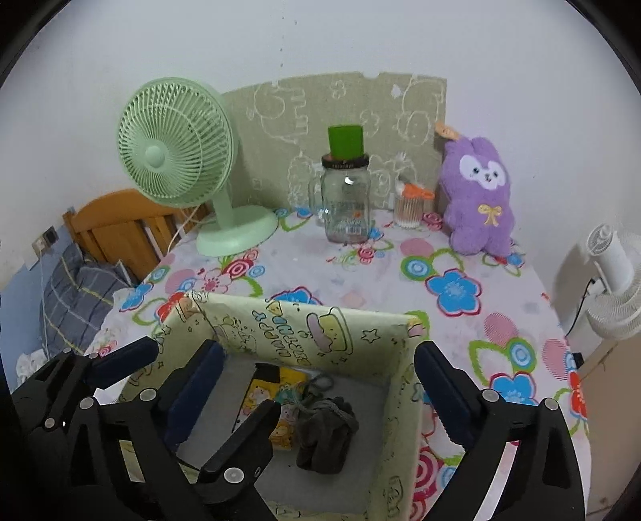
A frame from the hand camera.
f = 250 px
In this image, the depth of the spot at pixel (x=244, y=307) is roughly 186 millimeters.
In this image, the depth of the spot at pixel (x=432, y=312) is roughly 277 millimeters.
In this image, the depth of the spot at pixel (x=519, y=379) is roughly 185 millimeters.
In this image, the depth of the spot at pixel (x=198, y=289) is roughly 357 millimeters.
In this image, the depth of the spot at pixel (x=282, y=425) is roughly 168 millimeters.
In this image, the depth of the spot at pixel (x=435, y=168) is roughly 414 millimeters.
